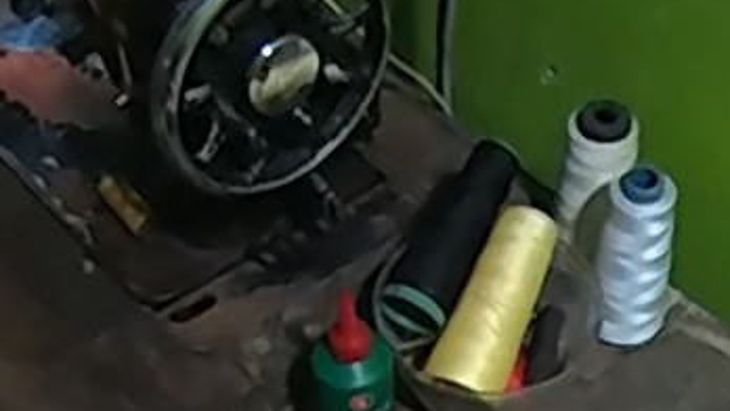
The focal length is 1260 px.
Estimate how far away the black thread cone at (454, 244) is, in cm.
69.4
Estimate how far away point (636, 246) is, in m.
0.681
